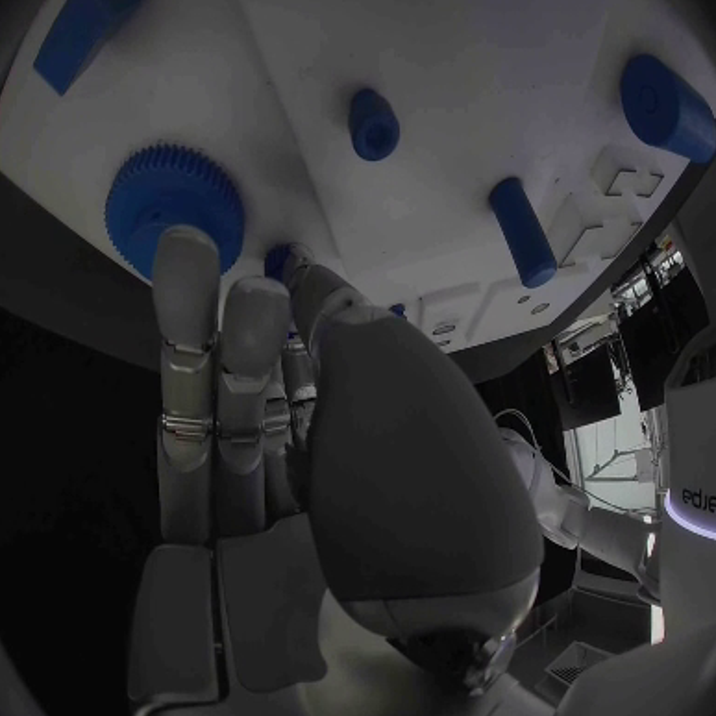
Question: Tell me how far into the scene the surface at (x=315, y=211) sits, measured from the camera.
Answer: 4.2 inches

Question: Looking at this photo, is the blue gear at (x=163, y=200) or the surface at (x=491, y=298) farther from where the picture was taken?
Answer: the surface at (x=491, y=298)

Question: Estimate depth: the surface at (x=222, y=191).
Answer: 3.0 inches

